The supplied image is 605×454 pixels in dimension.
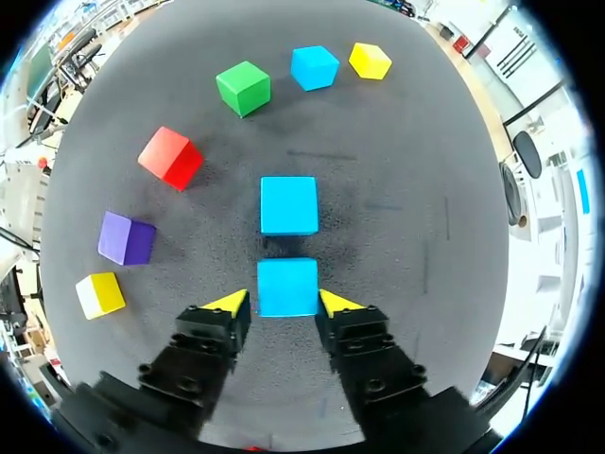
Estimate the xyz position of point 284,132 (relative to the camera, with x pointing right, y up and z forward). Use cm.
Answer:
(-0.4, 6.6, 14.3)

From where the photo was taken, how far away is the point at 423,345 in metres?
0.126

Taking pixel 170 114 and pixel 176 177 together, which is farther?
pixel 170 114

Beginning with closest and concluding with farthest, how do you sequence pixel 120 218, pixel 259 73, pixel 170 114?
pixel 120 218
pixel 259 73
pixel 170 114

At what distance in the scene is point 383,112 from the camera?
15.4cm

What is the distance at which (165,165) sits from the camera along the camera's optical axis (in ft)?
0.334

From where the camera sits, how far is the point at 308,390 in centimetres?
11.5

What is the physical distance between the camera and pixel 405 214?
0.141 meters

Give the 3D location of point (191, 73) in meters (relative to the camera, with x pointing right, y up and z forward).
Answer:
(-0.101, 0.153, 0.147)

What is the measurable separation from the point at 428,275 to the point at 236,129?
19.9 centimetres

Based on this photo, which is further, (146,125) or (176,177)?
(146,125)

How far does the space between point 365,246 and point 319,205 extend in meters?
0.044

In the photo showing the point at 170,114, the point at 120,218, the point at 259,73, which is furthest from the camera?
the point at 170,114

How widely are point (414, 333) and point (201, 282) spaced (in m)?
0.177

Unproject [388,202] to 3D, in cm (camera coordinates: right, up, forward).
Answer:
(7.7, 1.3, 14.1)

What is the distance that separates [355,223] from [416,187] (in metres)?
0.070

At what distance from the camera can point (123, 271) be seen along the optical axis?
0.117m

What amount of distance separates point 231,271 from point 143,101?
0.643ft

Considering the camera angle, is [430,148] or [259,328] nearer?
[259,328]

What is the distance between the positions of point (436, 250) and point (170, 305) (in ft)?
0.720

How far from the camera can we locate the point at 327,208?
136mm

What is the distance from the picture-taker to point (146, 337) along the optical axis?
0.110 m

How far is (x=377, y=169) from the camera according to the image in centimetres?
14.4
